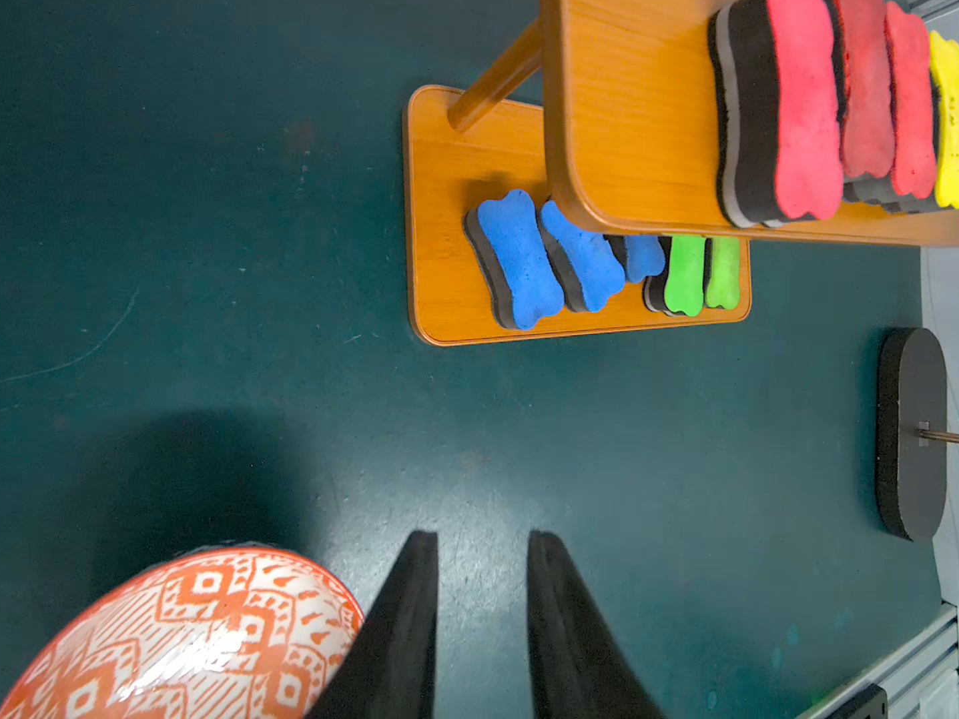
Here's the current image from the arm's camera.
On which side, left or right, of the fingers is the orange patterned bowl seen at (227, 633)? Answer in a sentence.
It's left for the orange patterned bowl.
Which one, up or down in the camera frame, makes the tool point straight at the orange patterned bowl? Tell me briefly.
Looks like down.
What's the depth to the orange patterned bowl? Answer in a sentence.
It's about 19.3 centimeters away.
